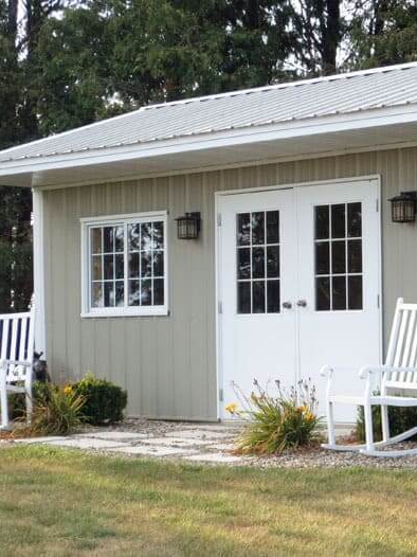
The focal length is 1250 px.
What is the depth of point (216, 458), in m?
7.672
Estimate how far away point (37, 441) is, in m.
8.836
